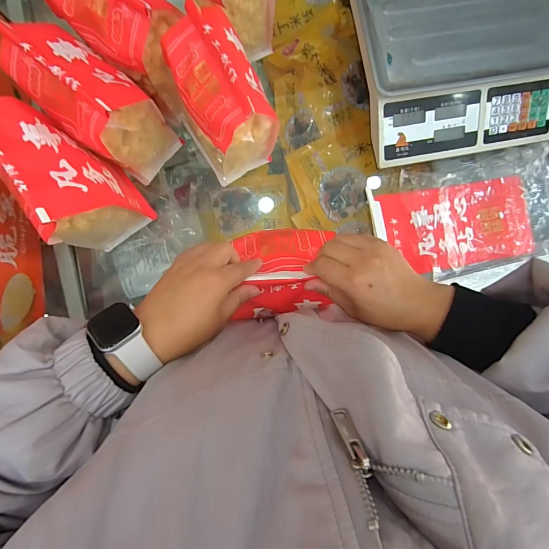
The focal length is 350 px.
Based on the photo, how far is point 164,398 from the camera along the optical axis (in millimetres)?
245

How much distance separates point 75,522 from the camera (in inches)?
7.43

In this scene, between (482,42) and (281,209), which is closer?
(482,42)

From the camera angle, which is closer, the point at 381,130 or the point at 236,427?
the point at 236,427

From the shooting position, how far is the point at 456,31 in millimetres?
504

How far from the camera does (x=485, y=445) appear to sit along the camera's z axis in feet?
0.601

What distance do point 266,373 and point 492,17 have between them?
632 mm

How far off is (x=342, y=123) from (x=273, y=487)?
2.190 feet

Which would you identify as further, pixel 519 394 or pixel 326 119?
pixel 326 119

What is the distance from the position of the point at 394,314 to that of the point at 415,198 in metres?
0.353

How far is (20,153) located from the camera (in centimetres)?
35.8

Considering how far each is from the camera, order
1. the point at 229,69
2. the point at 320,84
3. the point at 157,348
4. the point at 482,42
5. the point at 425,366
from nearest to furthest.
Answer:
the point at 425,366 < the point at 157,348 < the point at 229,69 < the point at 482,42 < the point at 320,84

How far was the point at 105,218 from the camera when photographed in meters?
0.458

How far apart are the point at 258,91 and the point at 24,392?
0.359 meters

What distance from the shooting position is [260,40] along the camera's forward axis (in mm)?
533

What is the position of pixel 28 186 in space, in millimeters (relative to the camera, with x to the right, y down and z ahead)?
(-243, -88, 351)

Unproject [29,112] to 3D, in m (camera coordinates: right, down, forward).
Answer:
(-0.264, -0.176, 0.376)

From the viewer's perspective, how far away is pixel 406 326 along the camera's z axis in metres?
0.317

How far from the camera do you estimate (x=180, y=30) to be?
0.378m

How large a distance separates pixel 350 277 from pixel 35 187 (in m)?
0.324

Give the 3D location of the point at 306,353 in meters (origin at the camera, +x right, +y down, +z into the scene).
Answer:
(0.021, 0.051, 0.234)

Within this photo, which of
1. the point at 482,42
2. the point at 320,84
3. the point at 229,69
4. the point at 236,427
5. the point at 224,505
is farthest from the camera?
the point at 320,84

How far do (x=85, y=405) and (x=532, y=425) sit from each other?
30.3 cm
